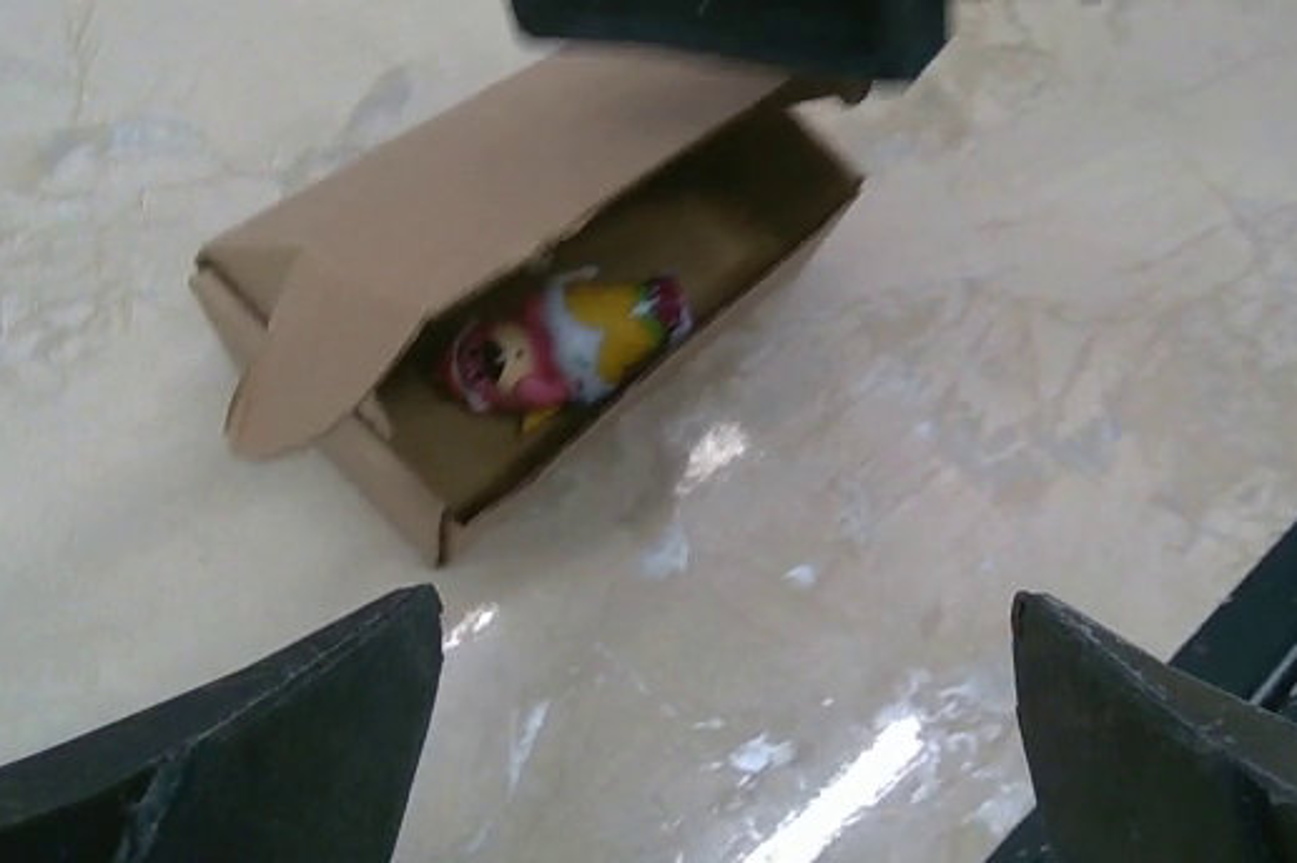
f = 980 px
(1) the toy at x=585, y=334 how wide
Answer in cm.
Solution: 3.6 centimeters
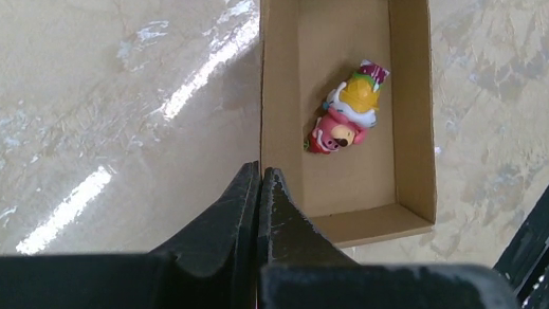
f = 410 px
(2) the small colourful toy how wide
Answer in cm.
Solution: 3.8 centimeters
